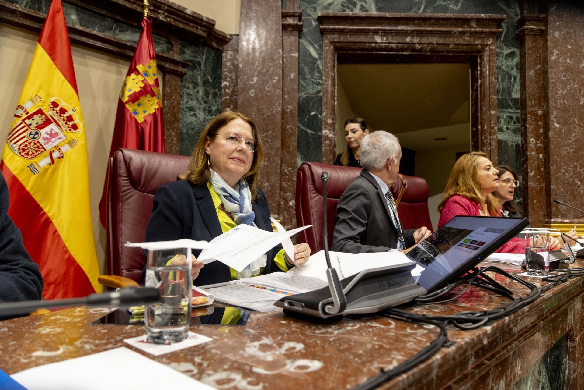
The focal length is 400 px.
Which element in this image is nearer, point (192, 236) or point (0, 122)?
point (192, 236)

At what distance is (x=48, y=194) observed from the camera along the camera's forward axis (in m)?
2.13

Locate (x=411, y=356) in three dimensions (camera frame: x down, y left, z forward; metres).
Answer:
(0.20, -0.15, 0.50)

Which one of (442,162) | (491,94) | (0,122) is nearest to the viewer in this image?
(0,122)

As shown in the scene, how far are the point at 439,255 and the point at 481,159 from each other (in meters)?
1.78

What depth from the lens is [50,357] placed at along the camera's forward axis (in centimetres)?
50

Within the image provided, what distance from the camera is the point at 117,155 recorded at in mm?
1486

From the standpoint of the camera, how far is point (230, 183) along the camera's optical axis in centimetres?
160

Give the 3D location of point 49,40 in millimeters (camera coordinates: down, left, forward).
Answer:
(-847, 1336, 2191)

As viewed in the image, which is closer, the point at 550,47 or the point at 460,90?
the point at 550,47

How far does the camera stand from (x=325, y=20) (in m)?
3.34

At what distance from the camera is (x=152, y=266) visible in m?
0.56

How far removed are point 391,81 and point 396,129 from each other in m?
2.79

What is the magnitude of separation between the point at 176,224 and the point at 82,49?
6.05ft

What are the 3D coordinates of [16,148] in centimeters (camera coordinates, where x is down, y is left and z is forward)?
(-24, 141, 204)

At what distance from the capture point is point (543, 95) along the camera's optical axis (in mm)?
3371

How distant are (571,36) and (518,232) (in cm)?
350

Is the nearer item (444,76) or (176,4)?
(176,4)

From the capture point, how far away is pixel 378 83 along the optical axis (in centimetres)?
564

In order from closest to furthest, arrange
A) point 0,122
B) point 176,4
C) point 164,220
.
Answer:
1. point 164,220
2. point 0,122
3. point 176,4

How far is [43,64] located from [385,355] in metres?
2.39

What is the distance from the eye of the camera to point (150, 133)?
2.55 metres

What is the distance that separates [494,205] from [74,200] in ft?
8.22
